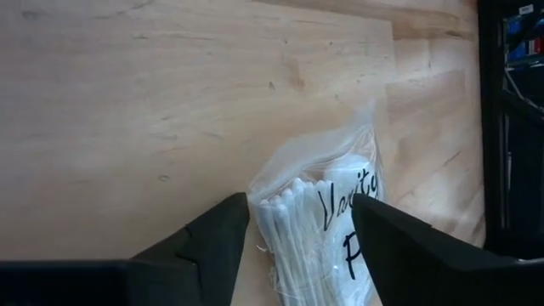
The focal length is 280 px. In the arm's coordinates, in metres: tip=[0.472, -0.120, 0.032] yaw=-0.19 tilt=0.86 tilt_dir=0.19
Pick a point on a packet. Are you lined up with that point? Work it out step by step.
Packet: pixel (319, 229)
Going straight down, the gripper lands at: (289, 201)
Offset right in the image: about 0.017 m
Offset up in the image: about -0.016 m
Image right, in the arm's axes = (cos(yaw), sin(yaw)) = (cos(-0.19), sin(-0.19)) = (0.982, -0.189)
Image up, in the arm's axes = (-sin(yaw), cos(yaw)) = (0.189, 0.982)
Move = offset right * image right + offset up * image up = 0.017 * (0.982, -0.189) + (-0.016) * (0.189, 0.982) = (0.014, -0.019) m
Target = tip + move = (0.472, -0.120) + (0.014, -0.019) = (0.486, -0.139) m
Length of the move = sqrt(0.014^2 + (-0.019)^2) = 0.024 m
Lined up (within 0.02 m)? 0.024 >= 0.02, so no
